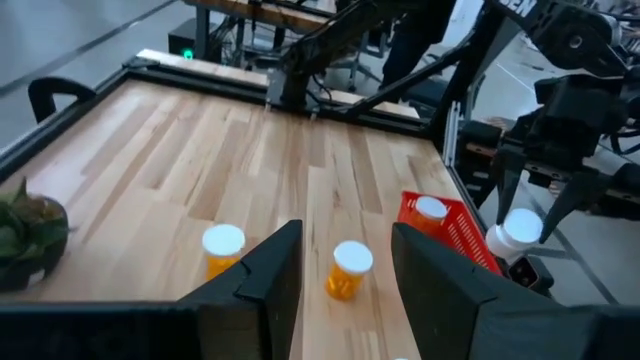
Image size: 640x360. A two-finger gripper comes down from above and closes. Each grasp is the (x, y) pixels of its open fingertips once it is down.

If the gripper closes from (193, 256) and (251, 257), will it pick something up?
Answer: Yes

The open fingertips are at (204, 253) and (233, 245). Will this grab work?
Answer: No

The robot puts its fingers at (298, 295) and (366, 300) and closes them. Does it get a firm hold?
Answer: No

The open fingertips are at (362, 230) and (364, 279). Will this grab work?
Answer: No

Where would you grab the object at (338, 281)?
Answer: [[322, 259], [371, 284]]

